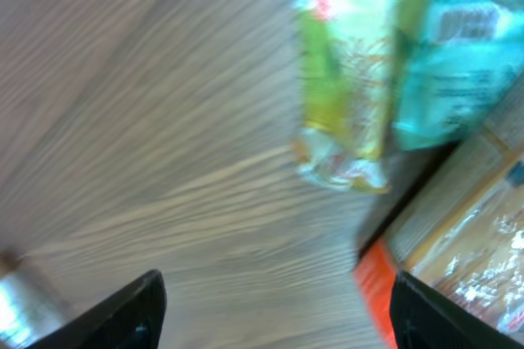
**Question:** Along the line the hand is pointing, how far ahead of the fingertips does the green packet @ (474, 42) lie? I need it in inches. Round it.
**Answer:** 3 inches.

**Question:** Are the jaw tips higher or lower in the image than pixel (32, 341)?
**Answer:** Higher.

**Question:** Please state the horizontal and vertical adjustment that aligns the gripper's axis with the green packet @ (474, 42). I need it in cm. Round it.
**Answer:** 9 centimeters right, then 7 centimeters up.

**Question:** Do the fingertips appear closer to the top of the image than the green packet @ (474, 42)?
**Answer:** No.

